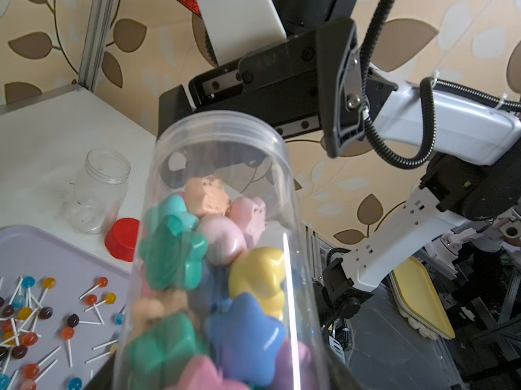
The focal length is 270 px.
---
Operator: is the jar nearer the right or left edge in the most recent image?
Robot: left
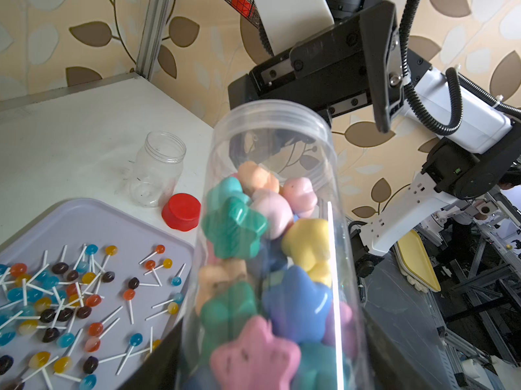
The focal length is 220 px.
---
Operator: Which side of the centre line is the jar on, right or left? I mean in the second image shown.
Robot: left
